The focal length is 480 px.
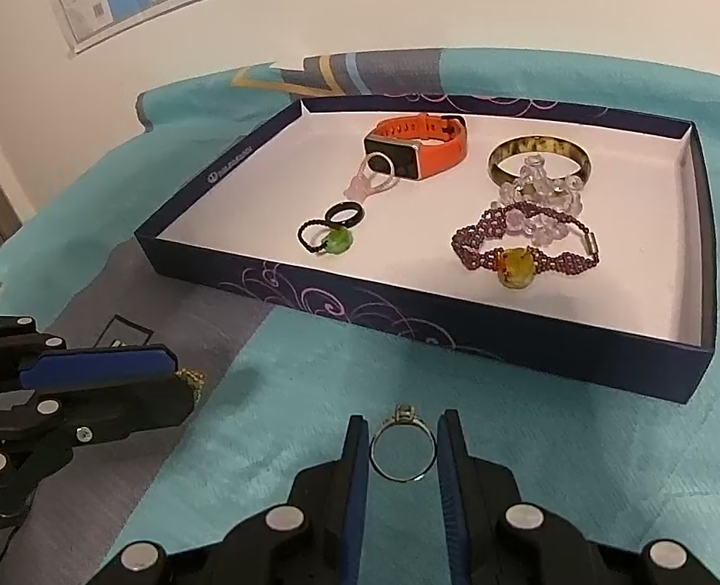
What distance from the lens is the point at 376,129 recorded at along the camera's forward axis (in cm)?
31.1

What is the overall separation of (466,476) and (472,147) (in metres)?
0.251

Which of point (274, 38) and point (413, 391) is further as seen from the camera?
point (274, 38)

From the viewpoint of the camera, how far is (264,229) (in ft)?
0.926

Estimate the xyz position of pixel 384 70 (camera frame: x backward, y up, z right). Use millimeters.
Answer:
(-383, 195, 18)

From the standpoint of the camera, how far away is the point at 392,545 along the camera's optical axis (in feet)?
0.444

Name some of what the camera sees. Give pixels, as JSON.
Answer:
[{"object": "silver ring", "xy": [403, 450]}]

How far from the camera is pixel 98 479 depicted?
0.585ft

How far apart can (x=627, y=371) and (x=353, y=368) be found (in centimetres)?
10.8

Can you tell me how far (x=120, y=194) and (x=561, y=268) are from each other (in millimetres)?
388

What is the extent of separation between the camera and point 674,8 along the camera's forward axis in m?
0.239

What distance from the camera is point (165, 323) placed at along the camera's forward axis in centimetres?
24.5

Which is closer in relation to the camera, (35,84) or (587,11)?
(587,11)

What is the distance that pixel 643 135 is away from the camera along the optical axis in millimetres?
246

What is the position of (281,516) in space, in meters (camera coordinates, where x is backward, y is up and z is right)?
(-0.079, -0.041, -0.015)

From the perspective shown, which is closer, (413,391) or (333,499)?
(333,499)

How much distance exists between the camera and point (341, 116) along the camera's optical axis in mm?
357

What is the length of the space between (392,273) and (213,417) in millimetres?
107
